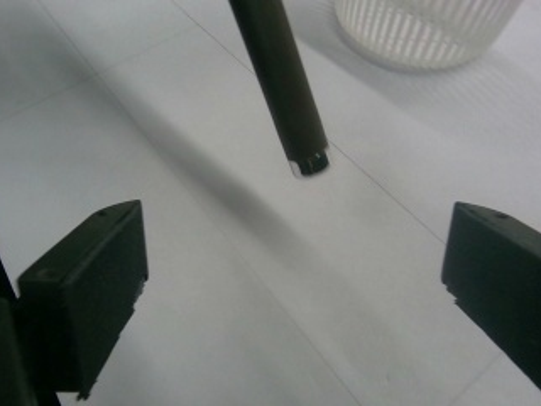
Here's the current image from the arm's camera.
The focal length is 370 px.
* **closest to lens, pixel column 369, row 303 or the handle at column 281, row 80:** the handle at column 281, row 80
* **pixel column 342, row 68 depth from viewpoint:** 27.5 centimeters
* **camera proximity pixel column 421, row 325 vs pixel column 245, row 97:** pixel column 421, row 325
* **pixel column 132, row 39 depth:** 29.5 centimeters
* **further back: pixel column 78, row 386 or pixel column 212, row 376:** pixel column 212, row 376
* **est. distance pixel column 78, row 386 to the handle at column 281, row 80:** 11.0 centimeters
